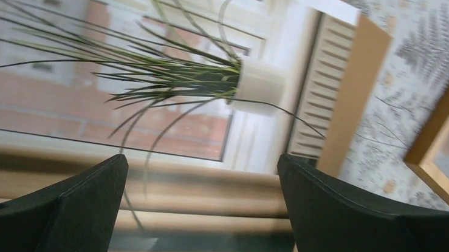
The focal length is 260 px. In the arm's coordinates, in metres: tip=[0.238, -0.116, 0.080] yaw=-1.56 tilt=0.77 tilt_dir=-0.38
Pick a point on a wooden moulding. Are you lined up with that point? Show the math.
Wooden moulding: pixel (436, 130)
Going straight down, the gripper lands at: (176, 134)
Error right in the picture ≈ 0.310 m
Error up in the picture ≈ -0.015 m
Picture right, in the arm's axes = (cos(yaw), sin(yaw)) = (cos(-1.56), sin(-1.56)) = (0.011, -1.000)
Picture up, in the arm's axes = (-sin(yaw), cos(yaw)) = (1.000, 0.011)
Move = error right × picture right + error up × picture up = 0.310 × (0.011, -1.000) + (-0.015) × (1.000, 0.011) = (-0.012, -0.310) m
Goal = tip + move = (0.238, -0.116) + (-0.012, -0.310) = (0.226, -0.426) m
Length of the move = √((-0.012)² + (-0.310)²) = 0.310 m
Lined up (within 0.02 m)? 0.310 ≥ 0.02, so no
